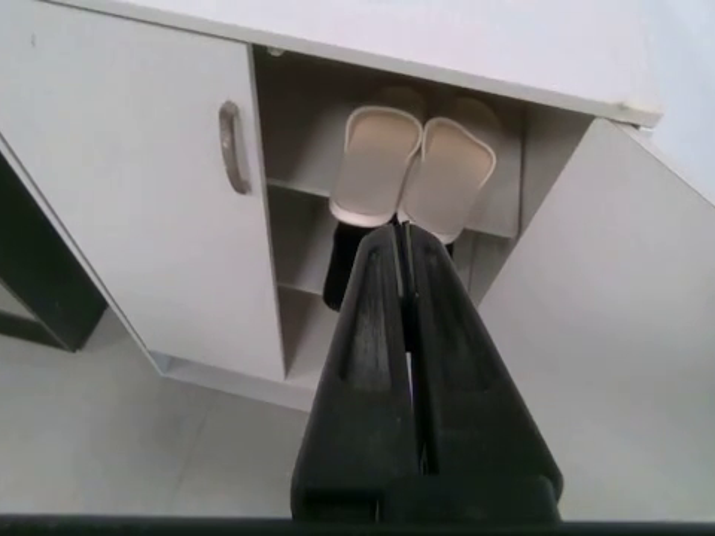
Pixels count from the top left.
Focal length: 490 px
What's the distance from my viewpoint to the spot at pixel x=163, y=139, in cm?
47
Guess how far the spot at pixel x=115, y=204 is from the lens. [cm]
58
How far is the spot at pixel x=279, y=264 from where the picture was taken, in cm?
68
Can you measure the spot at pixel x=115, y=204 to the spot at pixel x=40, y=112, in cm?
13
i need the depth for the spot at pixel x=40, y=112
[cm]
49
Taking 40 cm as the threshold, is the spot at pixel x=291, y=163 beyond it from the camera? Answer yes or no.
yes
